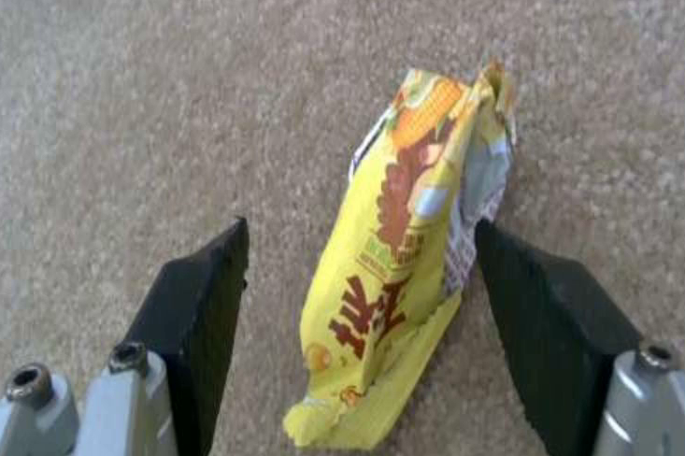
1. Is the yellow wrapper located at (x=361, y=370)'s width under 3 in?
Yes.
